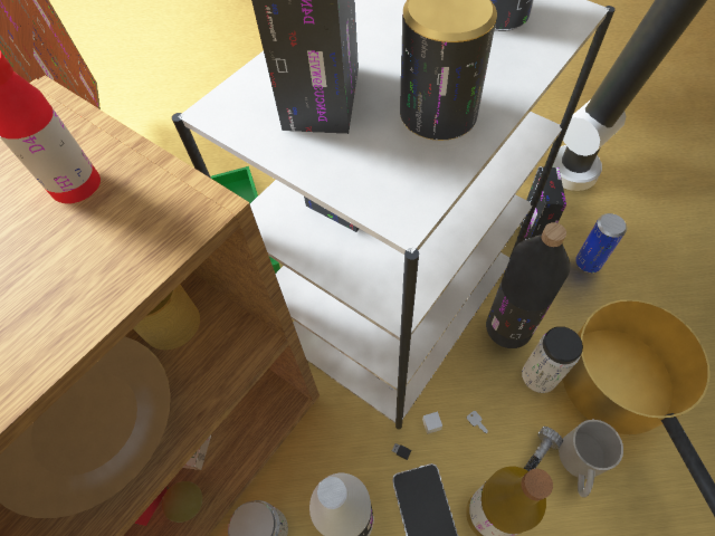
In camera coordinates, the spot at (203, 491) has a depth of 825 millimetres.
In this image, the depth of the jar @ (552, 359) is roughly 774 millimetres.
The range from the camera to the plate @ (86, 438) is 611 millimetres.
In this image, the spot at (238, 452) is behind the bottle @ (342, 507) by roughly 281 millimetres.
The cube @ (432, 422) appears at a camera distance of 850 millimetres.
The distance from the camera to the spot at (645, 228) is 1058 millimetres.
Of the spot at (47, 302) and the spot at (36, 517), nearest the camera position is the spot at (47, 302).
